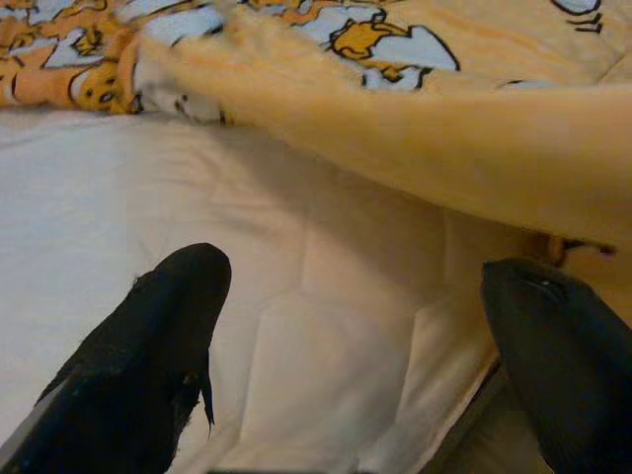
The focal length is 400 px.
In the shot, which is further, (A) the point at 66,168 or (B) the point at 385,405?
(A) the point at 66,168

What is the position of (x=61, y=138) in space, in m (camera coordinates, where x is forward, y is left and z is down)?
(0.485, 0.309, -0.122)

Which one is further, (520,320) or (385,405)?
(385,405)

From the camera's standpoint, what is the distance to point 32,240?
1.228 ft

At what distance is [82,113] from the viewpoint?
0.517m

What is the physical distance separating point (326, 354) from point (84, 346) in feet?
0.754

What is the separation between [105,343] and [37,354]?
296 mm

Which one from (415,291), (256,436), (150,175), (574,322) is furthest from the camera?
(150,175)

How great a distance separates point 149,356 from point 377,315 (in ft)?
0.815

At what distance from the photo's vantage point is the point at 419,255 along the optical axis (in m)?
0.321

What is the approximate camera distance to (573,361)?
0.223 ft

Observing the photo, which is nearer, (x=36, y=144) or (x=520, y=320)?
(x=520, y=320)

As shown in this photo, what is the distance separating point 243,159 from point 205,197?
5.6 cm

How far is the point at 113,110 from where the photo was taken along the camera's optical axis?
50.4 cm

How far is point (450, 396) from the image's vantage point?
0.328 m

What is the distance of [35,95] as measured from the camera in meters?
0.533

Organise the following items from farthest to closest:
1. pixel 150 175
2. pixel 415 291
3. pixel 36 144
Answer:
pixel 36 144 > pixel 150 175 > pixel 415 291

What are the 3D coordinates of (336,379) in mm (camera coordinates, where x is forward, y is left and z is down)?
(277, -12, 96)

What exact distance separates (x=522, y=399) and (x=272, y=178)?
316 millimetres

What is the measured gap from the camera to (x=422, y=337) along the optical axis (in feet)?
1.009

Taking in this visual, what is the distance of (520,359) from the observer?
8.1 centimetres

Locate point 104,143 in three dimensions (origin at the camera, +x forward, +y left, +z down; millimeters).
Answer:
(461, 245, -110)
